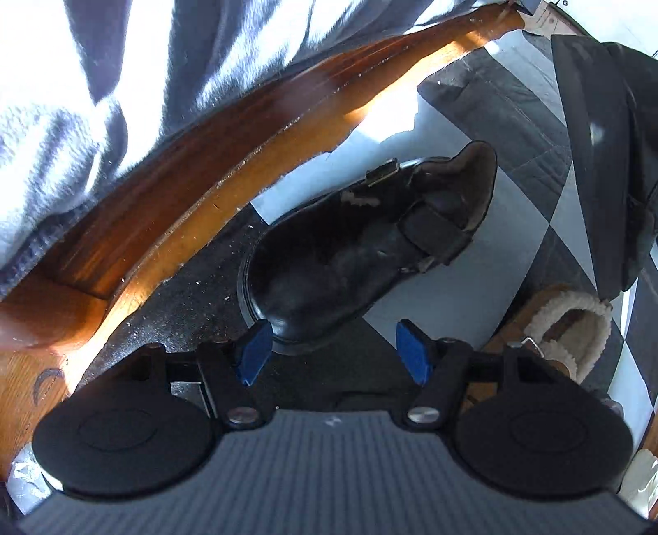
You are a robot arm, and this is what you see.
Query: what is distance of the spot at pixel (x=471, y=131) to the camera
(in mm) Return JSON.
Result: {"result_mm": 364}
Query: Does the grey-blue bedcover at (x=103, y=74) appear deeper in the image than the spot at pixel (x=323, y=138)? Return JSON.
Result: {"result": false}
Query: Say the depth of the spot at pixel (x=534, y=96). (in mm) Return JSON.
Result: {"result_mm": 437}
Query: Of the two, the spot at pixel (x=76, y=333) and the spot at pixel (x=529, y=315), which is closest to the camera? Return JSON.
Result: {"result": "spot at pixel (x=76, y=333)"}
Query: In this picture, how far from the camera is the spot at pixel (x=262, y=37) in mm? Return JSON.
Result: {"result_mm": 102}
